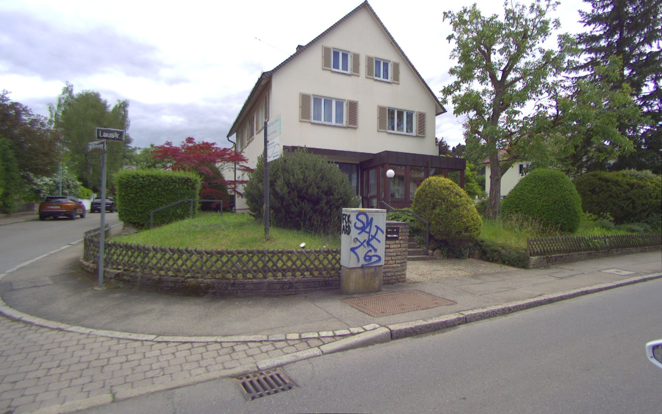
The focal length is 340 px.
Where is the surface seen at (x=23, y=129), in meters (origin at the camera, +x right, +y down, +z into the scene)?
(-19.83, -4.90, 21.70)

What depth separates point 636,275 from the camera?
26.7 feet

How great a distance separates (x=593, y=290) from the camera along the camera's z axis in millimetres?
6634

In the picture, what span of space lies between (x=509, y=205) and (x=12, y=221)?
79.5 ft

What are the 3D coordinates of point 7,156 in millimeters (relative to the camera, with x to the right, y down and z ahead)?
(-19837, -3109, 20653)

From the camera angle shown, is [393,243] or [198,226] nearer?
[393,243]

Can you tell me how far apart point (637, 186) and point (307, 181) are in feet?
48.3

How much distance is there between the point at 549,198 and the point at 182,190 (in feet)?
44.4

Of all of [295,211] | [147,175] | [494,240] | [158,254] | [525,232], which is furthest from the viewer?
[147,175]

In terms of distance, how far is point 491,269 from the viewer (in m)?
8.00

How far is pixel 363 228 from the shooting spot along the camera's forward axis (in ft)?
19.5

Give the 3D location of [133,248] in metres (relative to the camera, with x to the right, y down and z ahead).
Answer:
(-3.44, 0.64, 5.83)

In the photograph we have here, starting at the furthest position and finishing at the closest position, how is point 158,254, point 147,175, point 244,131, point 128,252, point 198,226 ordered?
point 244,131, point 147,175, point 198,226, point 158,254, point 128,252

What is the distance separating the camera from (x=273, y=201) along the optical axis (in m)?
8.33

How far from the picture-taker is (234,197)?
27209 millimetres

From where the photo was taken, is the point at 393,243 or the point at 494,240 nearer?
the point at 393,243

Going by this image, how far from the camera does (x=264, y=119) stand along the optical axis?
23.8 feet

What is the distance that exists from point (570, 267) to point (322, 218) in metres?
6.39

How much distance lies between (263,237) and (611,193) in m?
15.8

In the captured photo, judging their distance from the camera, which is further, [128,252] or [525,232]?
[525,232]

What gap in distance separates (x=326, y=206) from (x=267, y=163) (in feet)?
6.04

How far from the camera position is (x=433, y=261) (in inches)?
346

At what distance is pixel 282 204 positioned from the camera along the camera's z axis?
342 inches
